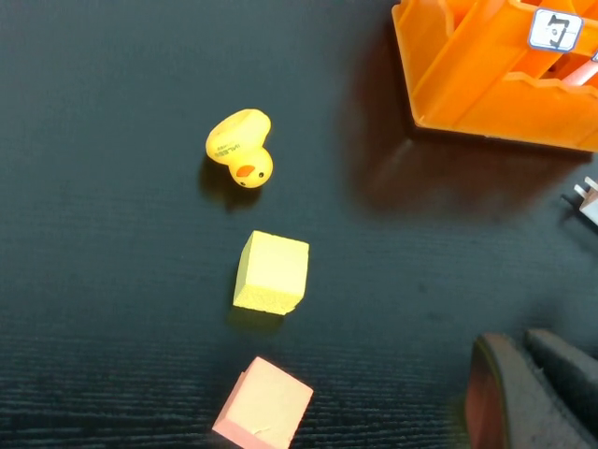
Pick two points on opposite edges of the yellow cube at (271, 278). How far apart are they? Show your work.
Physical size ≈ 4.8 cm
Endpoints: (265, 311), (280, 236)
Apparent size = √((280 - 265)² + (311 - 236)²) = 76 px
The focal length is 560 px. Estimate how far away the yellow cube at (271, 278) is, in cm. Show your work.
Depth = focal length × physical size / apparent size = 560 × 4.8 / 76 = 35.4 cm
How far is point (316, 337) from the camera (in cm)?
36.3
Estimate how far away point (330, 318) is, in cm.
37.3
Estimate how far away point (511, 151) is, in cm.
50.8
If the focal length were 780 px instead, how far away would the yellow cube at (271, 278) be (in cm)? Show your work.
Depth = focal length × physical size / apparent size = 780 × 4.8 / 76 = 49.3 cm
